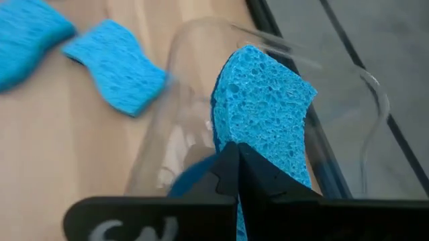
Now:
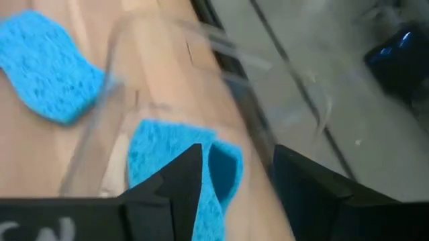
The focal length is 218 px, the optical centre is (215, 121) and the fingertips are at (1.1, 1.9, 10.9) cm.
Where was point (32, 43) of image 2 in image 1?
[109, 47]
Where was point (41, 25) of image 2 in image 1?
[115, 32]
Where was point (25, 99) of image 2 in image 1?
[103, 94]
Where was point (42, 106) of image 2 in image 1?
[116, 100]
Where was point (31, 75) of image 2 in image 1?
[108, 75]
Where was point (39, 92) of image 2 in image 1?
[113, 89]
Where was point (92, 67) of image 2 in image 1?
[154, 66]
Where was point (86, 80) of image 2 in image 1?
[149, 78]
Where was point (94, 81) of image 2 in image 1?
[155, 79]
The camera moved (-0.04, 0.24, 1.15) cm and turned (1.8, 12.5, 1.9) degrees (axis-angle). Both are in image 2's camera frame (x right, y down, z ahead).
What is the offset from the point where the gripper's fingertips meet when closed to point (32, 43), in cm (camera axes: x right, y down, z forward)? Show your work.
In image 1: (109, 47)
Lens distortion: small
Without the rotation = (109, 47) rotated by (-1.8, -12.5, -1.9) degrees = (41, 49)
Parallax in x = 41 - 32 = 9 px, too small to triangulate
Estimated depth ≈ 19.3 cm
Right of the camera ≈ -16.4 cm
Down from the camera ≈ -7.0 cm
From the fingertips = (right, down, depth) - fingertips = (-16.4, -7.0, 19.3) - (1.1, 1.9, 10.9) = (-17.5, -8.9, 8.4) cm
Between the fingers? no
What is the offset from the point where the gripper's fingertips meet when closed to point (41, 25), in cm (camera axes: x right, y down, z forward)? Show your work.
In image 1: (115, 32)
Lens distortion: small
Without the rotation = (115, 32) rotated by (-1.8, -12.5, -1.9) degrees = (48, 33)
Parallax in y = 33 - 25 = 8 px, too small to triangulate
Estimated depth ≈ 20.3 cm
Right of the camera ≈ -16.4 cm
Down from the camera ≈ -9.1 cm
From the fingertips = (right, down, depth) - fingertips = (-16.4, -9.1, 20.3) - (1.1, 1.9, 10.9) = (-17.5, -11.0, 9.4) cm
Between the fingers? no
